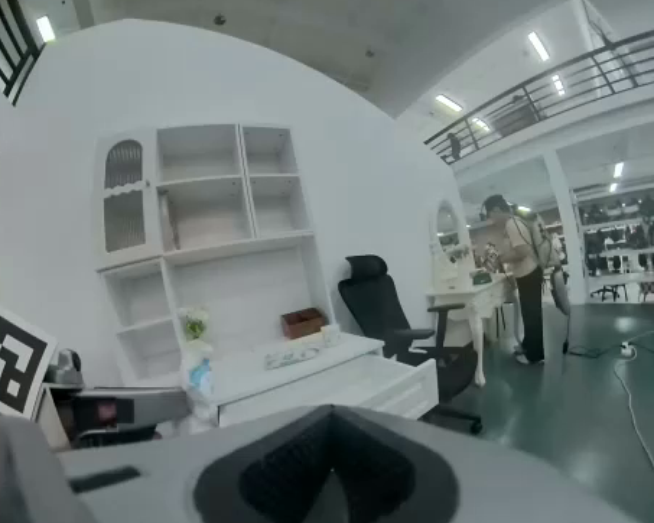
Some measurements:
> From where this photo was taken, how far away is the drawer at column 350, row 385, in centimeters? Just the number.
68.9
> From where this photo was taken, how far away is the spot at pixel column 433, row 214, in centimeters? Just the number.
186.3
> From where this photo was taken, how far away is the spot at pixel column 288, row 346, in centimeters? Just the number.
94.2
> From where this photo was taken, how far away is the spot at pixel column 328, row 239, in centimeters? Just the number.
135.1
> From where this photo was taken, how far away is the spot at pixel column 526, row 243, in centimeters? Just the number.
128.5
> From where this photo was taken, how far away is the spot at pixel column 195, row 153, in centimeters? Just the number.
112.8
